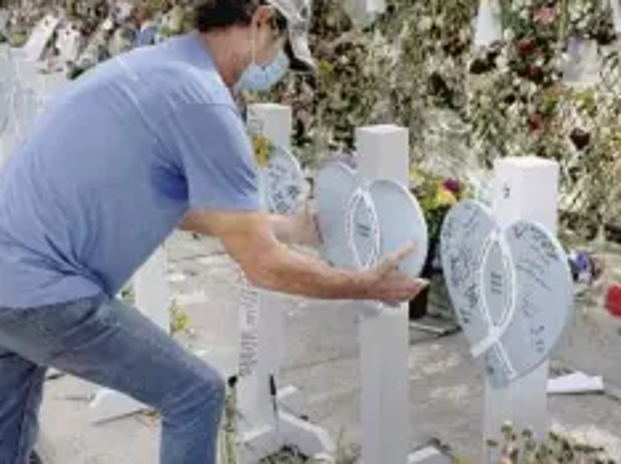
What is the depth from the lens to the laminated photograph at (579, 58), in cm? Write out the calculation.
Edge pixels: (581, 37), (581, 86)
Actual span parallel to the image plane: about 23.2 cm
Span in the image = 86 - 37 = 49 px
Focal length: about 1040 px
Distance from the camera = focal length * actual span / span in the image = 1040 * 23.2 / 49 = 492.4 cm
